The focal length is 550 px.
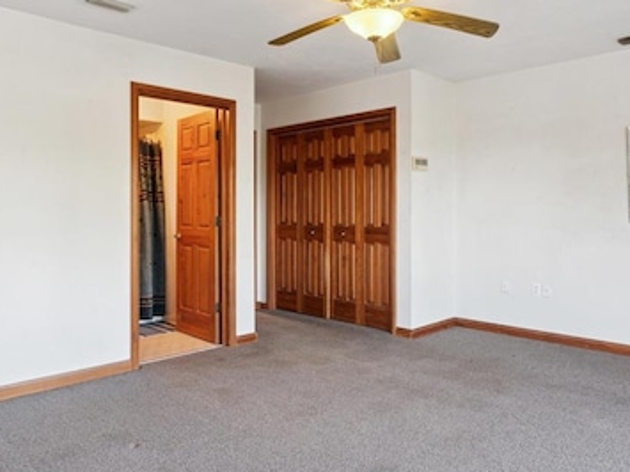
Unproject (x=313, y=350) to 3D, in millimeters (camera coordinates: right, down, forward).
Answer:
(3, 943, 4637)

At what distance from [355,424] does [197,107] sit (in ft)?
10.9

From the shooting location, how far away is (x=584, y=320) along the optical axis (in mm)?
4476

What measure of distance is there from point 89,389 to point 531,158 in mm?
3915

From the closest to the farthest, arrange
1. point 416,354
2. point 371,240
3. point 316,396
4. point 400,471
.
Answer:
point 400,471, point 316,396, point 416,354, point 371,240

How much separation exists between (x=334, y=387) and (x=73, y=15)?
2.94 m

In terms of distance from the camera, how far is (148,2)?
3393 millimetres

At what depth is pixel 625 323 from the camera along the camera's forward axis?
4235 millimetres

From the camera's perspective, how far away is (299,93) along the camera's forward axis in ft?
19.3

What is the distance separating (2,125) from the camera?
11.9ft

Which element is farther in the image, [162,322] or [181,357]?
[162,322]

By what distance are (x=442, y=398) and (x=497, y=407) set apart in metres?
0.34

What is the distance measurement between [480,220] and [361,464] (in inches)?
125

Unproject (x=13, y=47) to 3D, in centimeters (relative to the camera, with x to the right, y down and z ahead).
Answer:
(-189, -120, 363)

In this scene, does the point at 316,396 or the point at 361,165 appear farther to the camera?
the point at 361,165

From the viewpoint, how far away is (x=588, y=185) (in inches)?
173

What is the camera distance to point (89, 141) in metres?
3.97

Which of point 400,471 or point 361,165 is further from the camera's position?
point 361,165

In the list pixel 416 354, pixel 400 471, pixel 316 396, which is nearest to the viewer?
pixel 400 471

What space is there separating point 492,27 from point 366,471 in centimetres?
216

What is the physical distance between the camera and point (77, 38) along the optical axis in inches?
152

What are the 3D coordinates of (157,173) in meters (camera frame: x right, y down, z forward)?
(-1.63, -0.67, 5.93)

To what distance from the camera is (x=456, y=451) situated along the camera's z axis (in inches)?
105
